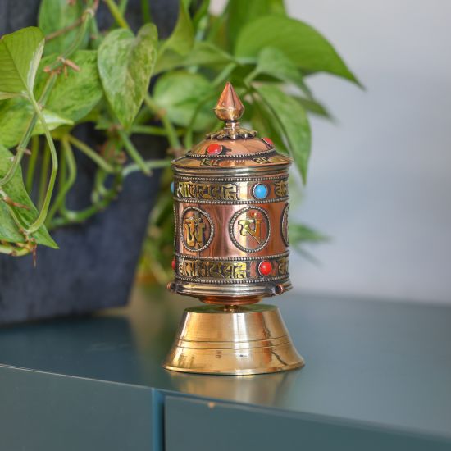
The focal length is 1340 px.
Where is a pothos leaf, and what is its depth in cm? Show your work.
Pixel: (292, 44)
Opposite edges: (241, 29), (357, 80)
Apparent size = √((357 − 241)² + (80 − 29)²) = 127 px
Actual size ≈ 8.8 cm
Distance = focal length × actual size ÷ apparent size = 1340 × 8.8 ÷ 127 = 92.9 cm
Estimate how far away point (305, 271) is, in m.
1.185
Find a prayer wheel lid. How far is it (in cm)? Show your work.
Pixel: (231, 143)
Opposite edges: (172, 161), (289, 157)
Apparent size = √((289 − 172)² + (161 − 157)²) = 117 px
Actual size ≈ 6.8 cm
Distance = focal length × actual size ÷ apparent size = 1340 × 6.8 ÷ 117 = 77.9 cm
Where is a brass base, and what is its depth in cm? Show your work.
Pixel: (232, 342)
Opposite edges: (173, 343), (289, 342)
Apparent size = √((289 − 173)² + (343 − 342)²) = 116 px
Actual size ≈ 6.9 cm
Distance = focal length × actual size ÷ apparent size = 1340 × 6.9 ÷ 116 = 79.7 cm
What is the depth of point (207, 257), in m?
0.780
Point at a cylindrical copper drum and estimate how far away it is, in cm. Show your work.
Pixel: (231, 219)
Opposite edges: (230, 304), (234, 130)
Apparent size = √((234 − 230)² + (304 − 130)²) = 174 px
Actual size ≈ 10.1 cm
Distance = focal length × actual size ÷ apparent size = 1340 × 10.1 ÷ 174 = 77.8 cm
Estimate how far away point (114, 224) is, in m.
1.012
